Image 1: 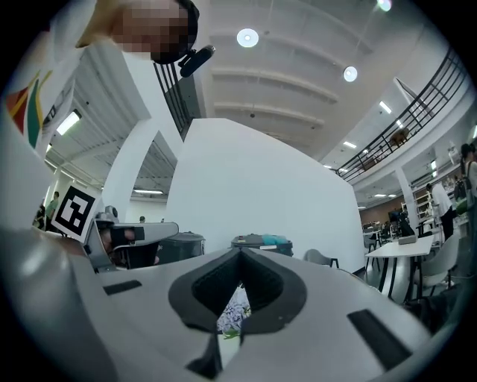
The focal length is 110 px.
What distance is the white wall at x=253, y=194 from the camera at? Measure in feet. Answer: 5.8
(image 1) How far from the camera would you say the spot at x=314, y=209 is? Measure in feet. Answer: 5.8
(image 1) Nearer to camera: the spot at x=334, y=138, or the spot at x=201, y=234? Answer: spot at x=201, y=234
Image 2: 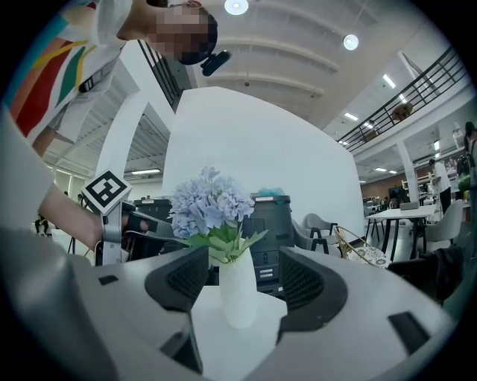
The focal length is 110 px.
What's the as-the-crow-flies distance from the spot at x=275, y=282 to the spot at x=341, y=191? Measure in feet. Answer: 6.9
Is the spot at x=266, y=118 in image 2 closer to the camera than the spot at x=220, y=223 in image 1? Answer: nope
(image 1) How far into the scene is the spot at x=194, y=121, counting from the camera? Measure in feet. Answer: 7.8
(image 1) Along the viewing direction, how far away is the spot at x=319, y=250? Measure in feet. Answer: 5.0
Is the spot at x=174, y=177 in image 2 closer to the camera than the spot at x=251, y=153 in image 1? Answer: yep
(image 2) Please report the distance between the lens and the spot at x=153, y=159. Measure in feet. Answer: 9.5
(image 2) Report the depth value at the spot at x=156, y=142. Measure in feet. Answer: 7.5
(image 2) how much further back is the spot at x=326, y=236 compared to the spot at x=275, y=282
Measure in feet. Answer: 2.1
